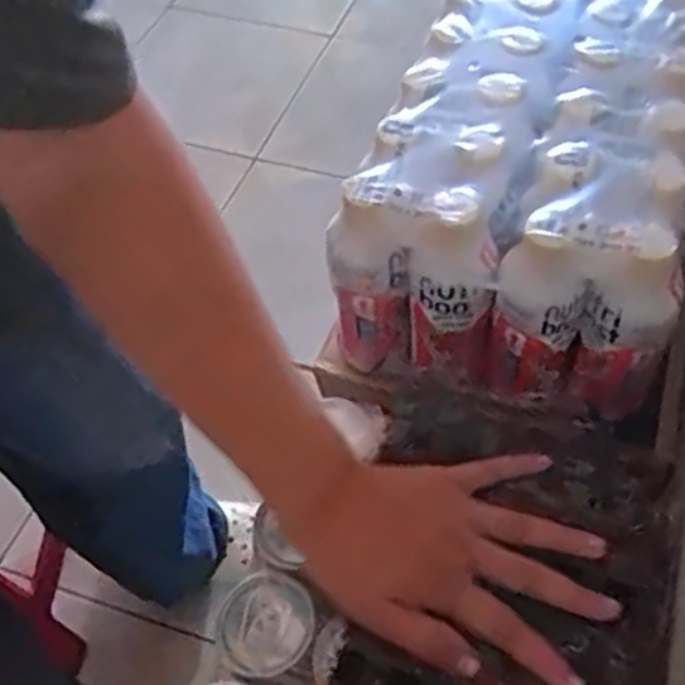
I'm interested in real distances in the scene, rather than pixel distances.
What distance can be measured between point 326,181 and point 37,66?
1226mm

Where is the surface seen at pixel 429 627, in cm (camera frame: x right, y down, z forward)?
(4.6, 14.6, 39.1)

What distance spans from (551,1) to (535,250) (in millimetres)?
254

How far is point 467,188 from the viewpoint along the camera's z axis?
446 millimetres

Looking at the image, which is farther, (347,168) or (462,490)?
(347,168)

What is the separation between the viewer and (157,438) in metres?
0.696

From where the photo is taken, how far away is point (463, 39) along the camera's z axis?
0.542 m

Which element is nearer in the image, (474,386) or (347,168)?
(474,386)

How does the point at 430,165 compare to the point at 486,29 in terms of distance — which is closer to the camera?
the point at 430,165

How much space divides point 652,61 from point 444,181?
0.639ft

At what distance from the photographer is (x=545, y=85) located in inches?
20.13

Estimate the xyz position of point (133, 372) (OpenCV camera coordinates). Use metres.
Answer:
(-0.163, 0.023, 0.626)

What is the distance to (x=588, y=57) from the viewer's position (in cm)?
51.7

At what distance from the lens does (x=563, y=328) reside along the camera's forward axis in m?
0.456

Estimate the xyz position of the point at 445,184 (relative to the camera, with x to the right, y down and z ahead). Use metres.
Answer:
(0.064, -0.096, 0.452)

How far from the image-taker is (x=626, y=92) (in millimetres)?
498

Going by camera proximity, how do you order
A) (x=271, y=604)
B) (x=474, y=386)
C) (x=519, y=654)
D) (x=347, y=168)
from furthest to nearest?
(x=347, y=168)
(x=474, y=386)
(x=271, y=604)
(x=519, y=654)

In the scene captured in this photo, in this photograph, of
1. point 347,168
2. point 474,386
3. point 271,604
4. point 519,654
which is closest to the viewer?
point 519,654

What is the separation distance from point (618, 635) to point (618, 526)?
2.33 inches

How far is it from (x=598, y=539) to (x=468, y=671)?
0.102 m

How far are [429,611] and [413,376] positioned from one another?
19.0 centimetres

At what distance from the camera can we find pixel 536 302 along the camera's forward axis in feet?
1.455

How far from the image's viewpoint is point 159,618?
0.978 m
